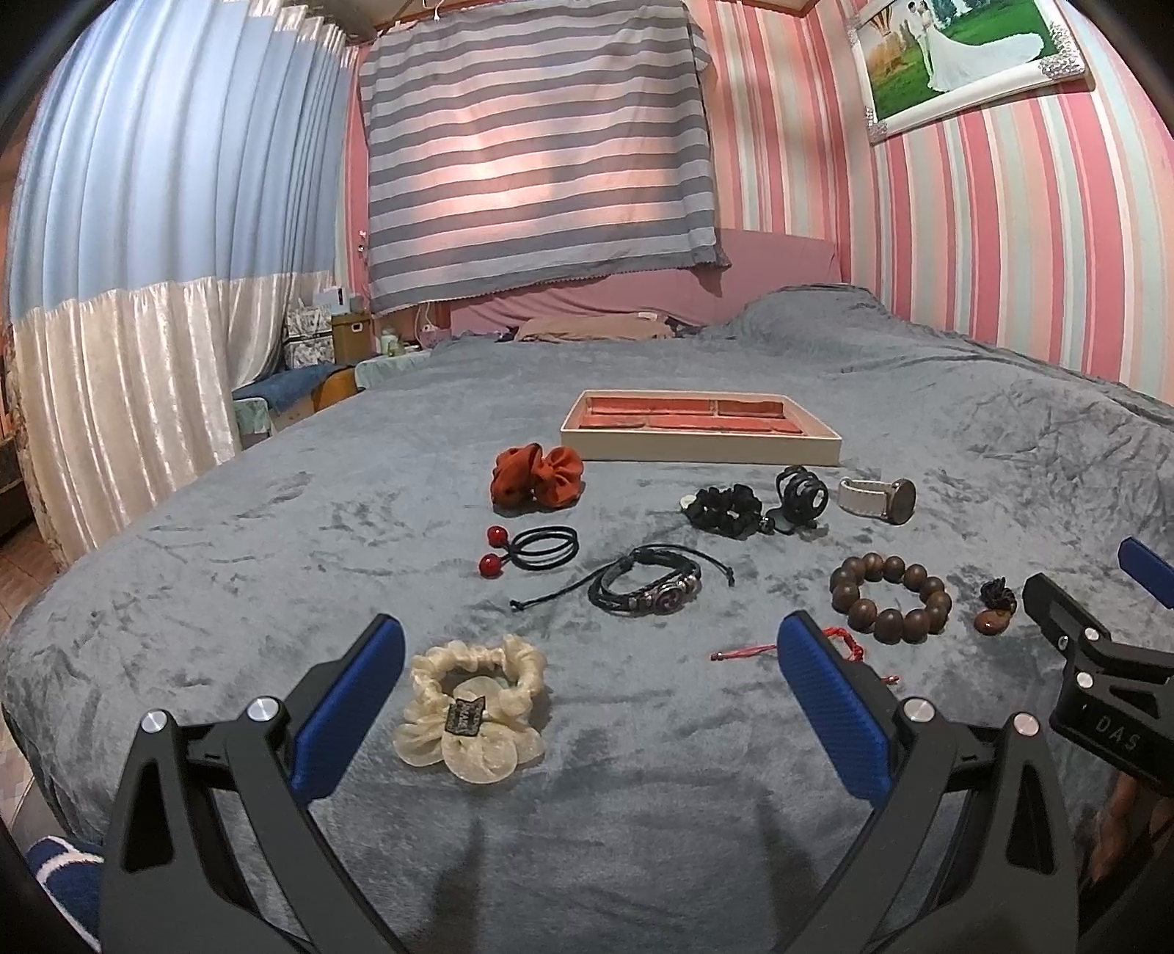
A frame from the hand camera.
Input: Swiping on a touchscreen showing this image from the cream organza scrunchie at (503, 743) straight over to the black scrunchie at (735, 501), would the swipe go left or right?
Output: Right
Input: If I'm facing the camera, should I look to my left or right of the cream organza scrunchie at (503, 743) to find the black scrunchie at (735, 501)?
Output: Left
